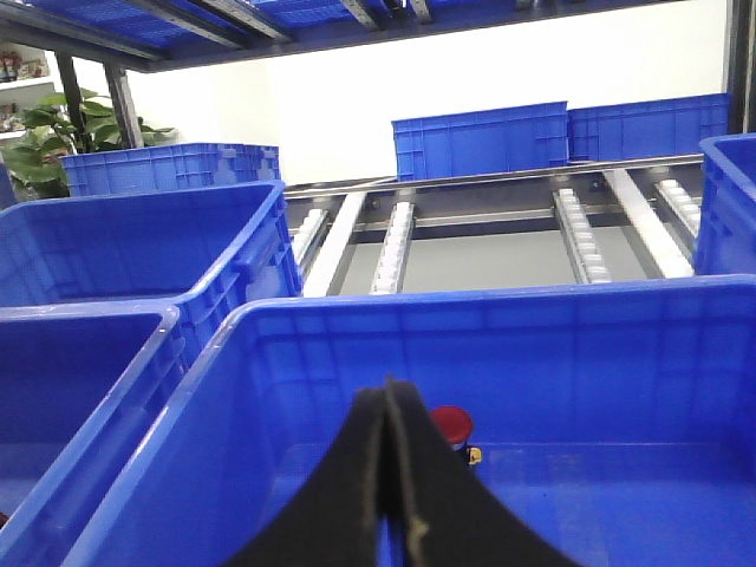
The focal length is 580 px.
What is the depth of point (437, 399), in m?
0.52
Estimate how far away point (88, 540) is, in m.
0.31
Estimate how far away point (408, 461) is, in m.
0.08
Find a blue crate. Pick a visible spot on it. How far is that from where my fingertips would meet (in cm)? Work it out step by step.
Where the fingertips would meet: pixel (389, 429), depth ≈ 11.7 cm
Blue crate: pixel (523, 136), depth ≈ 147.5 cm
Forward = object depth - fingertip depth = 147.5 - 11.7 = 135.8 cm
Right of the fingertips ≈ 37.5 cm
Down from the fingertips ≈ -37.0 cm
Distance = √(forward² + right² + down²) = √(135.8² + 37.5² + (-37.0)²) = 145.7 cm
